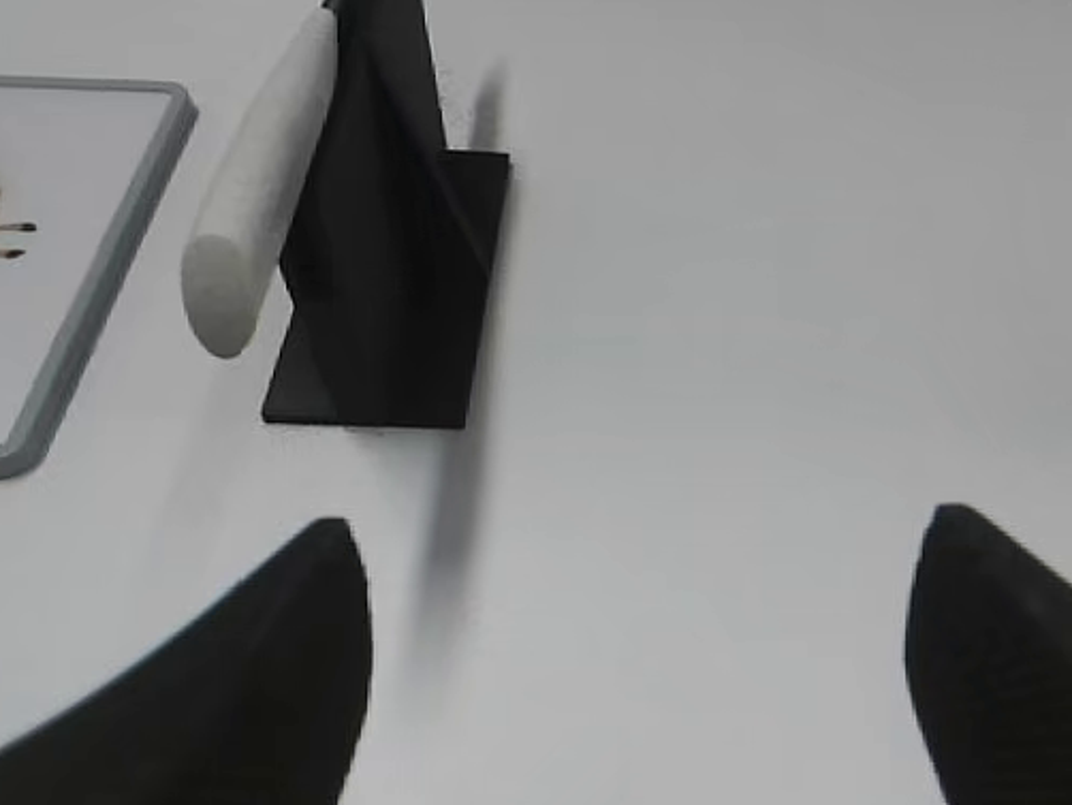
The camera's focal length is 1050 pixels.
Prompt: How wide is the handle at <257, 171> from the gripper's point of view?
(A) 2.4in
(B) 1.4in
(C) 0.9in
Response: C

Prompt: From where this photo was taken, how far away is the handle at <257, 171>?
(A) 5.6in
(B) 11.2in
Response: B

